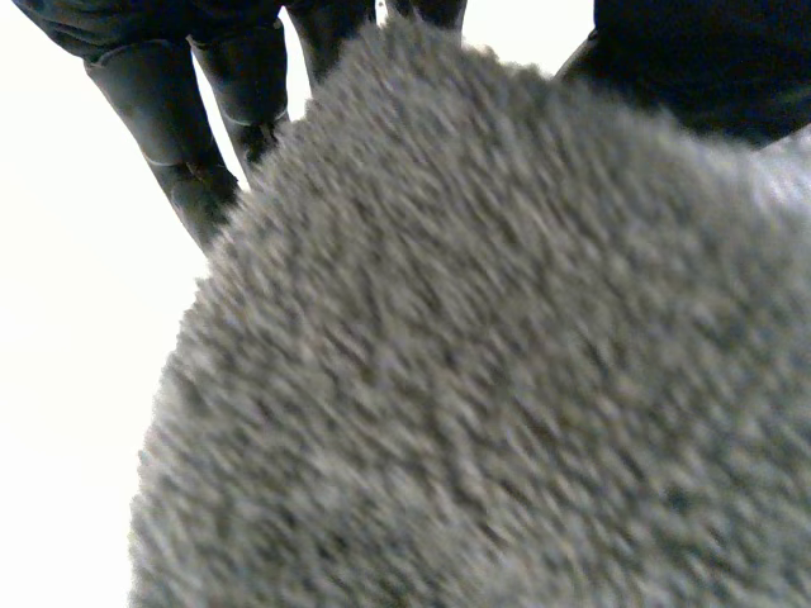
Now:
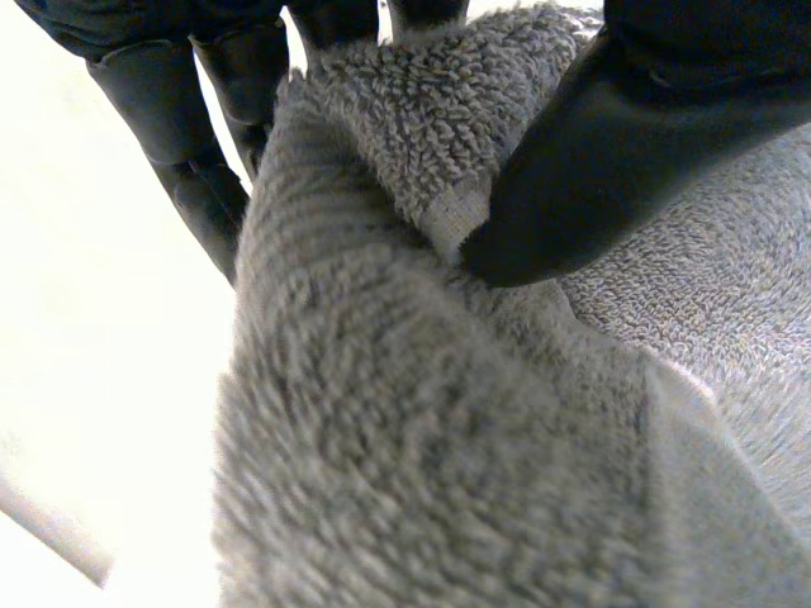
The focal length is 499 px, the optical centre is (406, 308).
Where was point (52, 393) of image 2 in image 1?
out of view
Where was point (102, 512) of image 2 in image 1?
out of view
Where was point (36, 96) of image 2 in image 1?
out of view
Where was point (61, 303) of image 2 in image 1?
out of view
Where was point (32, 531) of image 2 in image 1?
out of view
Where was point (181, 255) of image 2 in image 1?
out of view
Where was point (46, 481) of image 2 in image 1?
out of view
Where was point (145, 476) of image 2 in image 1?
out of view
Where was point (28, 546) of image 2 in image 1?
out of view
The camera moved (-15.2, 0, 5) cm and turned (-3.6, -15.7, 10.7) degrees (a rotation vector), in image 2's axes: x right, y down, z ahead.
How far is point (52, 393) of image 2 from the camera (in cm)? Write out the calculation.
Same point in image 1: out of view, so can't triangulate
Depth by eye ≈ 50.0 cm
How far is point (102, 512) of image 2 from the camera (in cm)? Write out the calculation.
Same point in image 1: out of view, so can't triangulate
Depth by eye ≈ 53.3 cm
